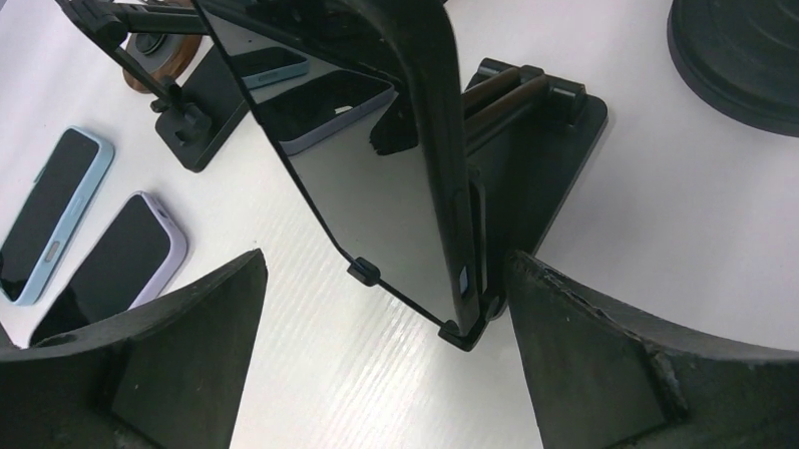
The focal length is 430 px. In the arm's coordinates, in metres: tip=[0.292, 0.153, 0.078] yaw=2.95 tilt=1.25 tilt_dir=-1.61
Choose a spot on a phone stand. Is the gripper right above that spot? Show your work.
Phone stand: at (533, 135)
Going straight down, the gripper lands at: (390, 261)
Offset right in the picture ≈ 0.049 m
Offset up in the picture ≈ 0.068 m
Picture right, in the arm's axes = (cos(yaw), sin(yaw)) = (cos(2.95), sin(2.95)) = (-0.982, 0.190)
Picture up, in the arm's axes = (-sin(yaw), cos(yaw)) = (-0.190, -0.982)
Move = offset right × picture right + offset up × picture up = 0.049 × (-0.982, 0.190) + 0.068 × (-0.190, -0.982) = (-0.061, -0.057) m
New position = tip + move = (0.292, 0.153) + (-0.061, -0.057) = (0.231, 0.096) m
Length of the move = √((-0.061)² + (-0.057)²) = 0.083 m
Lined up (within 0.02 m)? 0.083 ≥ 0.02, so no
